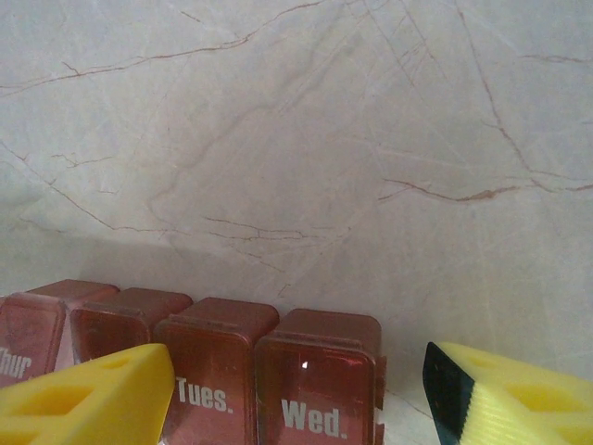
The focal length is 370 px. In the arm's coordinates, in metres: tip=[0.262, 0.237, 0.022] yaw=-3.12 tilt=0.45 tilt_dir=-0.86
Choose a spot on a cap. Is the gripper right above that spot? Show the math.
Cap: pixel (210, 337)
Where the gripper would land: (298, 361)
Error right in the image ≈ -0.019 m
Error up in the image ≈ 0.008 m
Image right, in the arm's axes = (cos(yaw), sin(yaw)) = (cos(-3.12), sin(-3.12)) = (-1.000, -0.022)
Image up, in the arm's axes = (-sin(yaw), cos(yaw)) = (0.022, -1.000)
Move = error right × image right + error up × image up = -0.019 × (-1.000, -0.022) + 0.008 × (0.022, -1.000) = (0.019, -0.008) m
New position = tip + move = (0.262, 0.237) + (0.019, -0.008) = (0.281, 0.229) m
Length of the move = √(0.019² + (-0.008)²) = 0.021 m
Lined up (within 0.02 m)? 0.021 ≥ 0.02, so no
